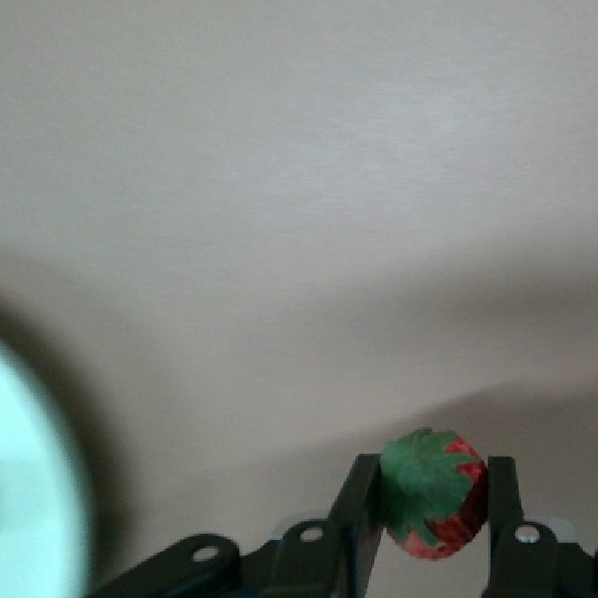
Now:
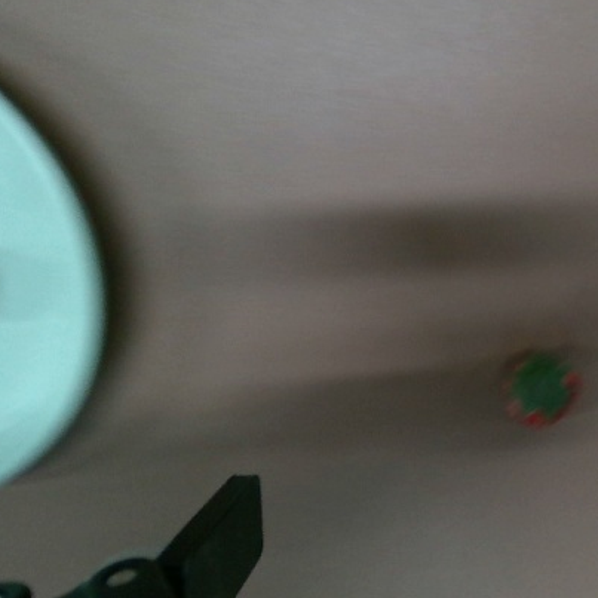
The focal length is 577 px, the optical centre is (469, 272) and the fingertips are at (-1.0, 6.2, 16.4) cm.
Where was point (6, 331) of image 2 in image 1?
[10, 543]
